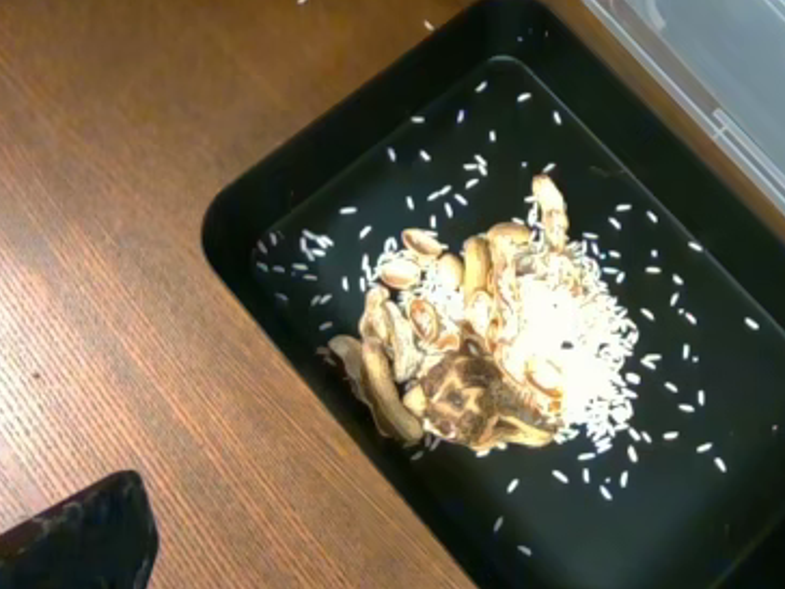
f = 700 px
Along where the gripper points, the separation between its tips and the shallow black tray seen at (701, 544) is 14.8cm.
The shallow black tray is positioned to the gripper's right.
Measured in the wrist cam image, the shallow black tray's vertical distance from the end effector's aim line is 17.4cm down.
